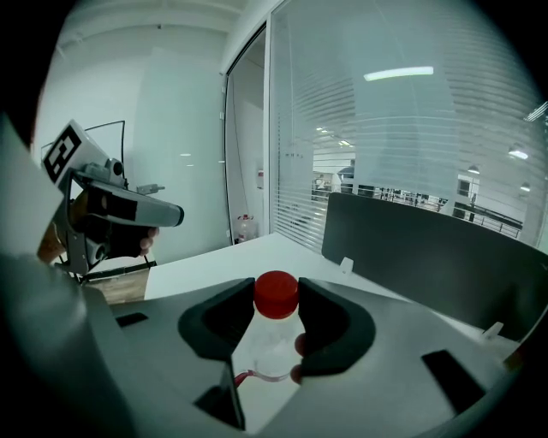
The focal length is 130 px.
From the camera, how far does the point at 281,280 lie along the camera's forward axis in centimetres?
9.4

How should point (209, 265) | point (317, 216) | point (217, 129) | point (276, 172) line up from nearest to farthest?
point (209, 265) < point (317, 216) < point (276, 172) < point (217, 129)

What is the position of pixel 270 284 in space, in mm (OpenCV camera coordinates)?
(-4, 53, 91)

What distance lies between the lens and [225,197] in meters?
1.484

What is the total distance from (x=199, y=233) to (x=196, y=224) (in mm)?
119

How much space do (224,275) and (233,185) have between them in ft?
4.997

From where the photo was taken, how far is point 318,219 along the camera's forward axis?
0.499m

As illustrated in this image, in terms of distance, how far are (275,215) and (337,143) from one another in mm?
470

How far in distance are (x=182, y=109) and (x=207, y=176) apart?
765mm

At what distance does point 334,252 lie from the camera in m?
0.409

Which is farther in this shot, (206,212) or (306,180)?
(206,212)

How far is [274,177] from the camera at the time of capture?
2.244 feet

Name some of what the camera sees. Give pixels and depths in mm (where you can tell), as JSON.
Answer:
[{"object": "red cap", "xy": [276, 294], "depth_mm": 84}, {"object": "bottle", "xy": [269, 340]}]

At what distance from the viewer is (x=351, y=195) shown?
0.338 metres

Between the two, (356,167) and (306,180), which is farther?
(306,180)

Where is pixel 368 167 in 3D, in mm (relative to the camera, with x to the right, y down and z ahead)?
(291, -147, 340)

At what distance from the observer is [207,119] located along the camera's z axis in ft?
3.660

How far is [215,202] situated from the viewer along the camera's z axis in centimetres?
140.2
